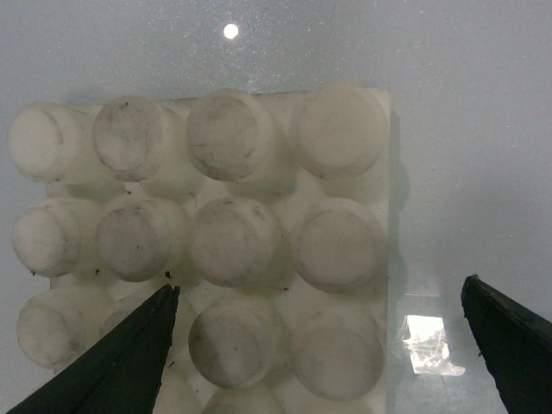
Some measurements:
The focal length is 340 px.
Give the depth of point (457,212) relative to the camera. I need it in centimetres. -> Roughly 12.2 cm from the viewpoint.
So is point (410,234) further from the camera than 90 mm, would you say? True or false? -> true
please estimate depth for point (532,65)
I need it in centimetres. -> Point (532,65) sits about 11.5 cm away.
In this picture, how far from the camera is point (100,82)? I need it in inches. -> 5.9 in.
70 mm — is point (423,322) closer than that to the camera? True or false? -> false
